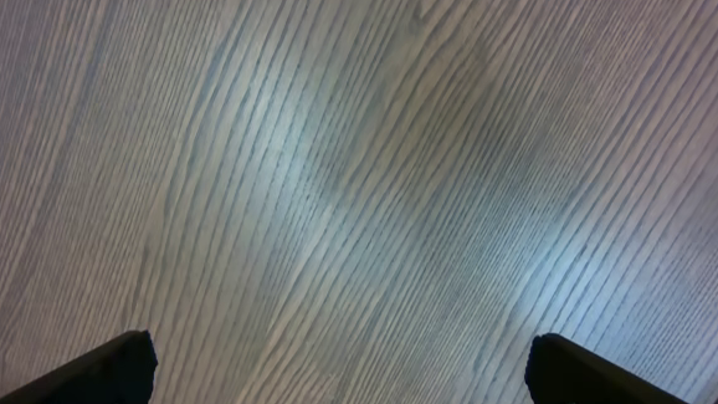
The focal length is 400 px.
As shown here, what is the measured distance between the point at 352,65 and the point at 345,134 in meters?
0.050

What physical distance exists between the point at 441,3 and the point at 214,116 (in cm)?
18.3

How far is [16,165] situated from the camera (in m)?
0.307

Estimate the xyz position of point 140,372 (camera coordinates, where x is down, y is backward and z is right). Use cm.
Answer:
(3.8, -8.7, -4.9)

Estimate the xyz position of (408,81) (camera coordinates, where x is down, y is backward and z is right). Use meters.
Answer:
(-0.087, -0.295, 0.035)

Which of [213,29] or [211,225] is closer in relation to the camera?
[213,29]

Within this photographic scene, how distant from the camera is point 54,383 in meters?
0.063

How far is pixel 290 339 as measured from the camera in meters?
0.334

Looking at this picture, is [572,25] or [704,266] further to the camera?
[704,266]

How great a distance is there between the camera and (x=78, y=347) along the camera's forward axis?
337mm

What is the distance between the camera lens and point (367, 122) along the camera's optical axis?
0.986ft

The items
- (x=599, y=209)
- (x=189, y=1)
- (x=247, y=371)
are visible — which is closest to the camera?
(x=189, y=1)

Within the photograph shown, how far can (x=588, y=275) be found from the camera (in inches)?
12.68

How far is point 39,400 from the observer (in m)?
0.058

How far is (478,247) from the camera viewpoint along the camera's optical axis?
1.045ft

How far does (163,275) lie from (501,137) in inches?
11.35

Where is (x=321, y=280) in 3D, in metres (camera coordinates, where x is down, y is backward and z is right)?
(0.063, -0.324, -0.031)

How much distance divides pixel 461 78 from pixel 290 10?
0.434 feet

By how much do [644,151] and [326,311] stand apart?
0.885 feet

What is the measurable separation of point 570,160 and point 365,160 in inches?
5.99

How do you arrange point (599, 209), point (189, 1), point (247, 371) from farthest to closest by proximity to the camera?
point (247, 371) > point (599, 209) > point (189, 1)

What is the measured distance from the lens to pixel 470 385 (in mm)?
341
